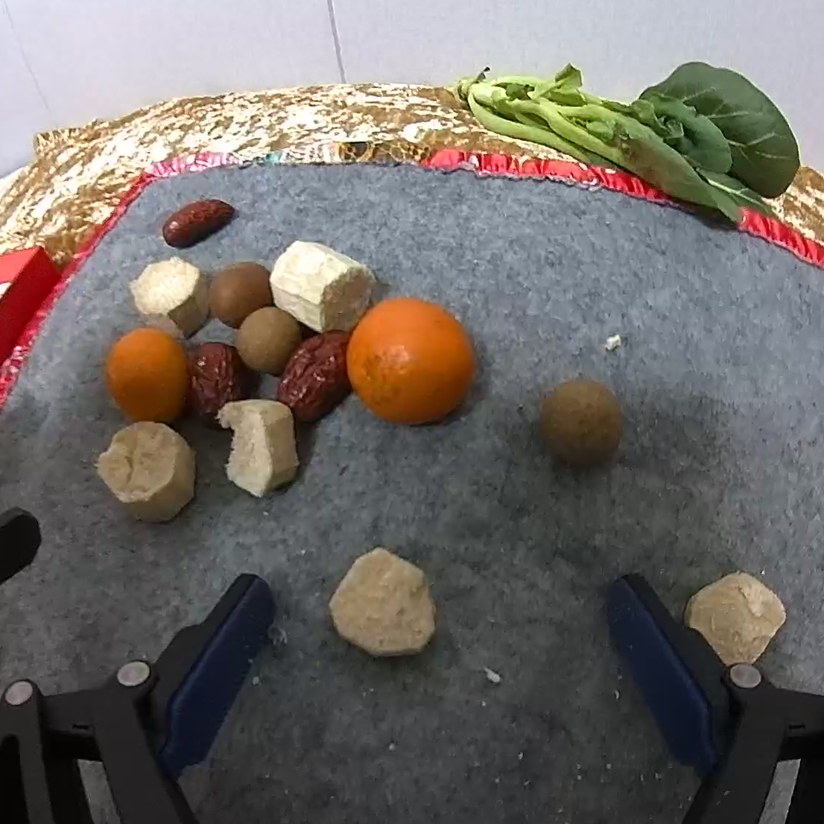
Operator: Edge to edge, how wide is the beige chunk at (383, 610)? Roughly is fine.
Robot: About 2 centimeters, judging by the image.
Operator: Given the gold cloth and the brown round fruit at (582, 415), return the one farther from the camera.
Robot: That's the gold cloth.
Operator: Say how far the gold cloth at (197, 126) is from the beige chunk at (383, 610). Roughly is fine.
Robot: About 31 centimeters.
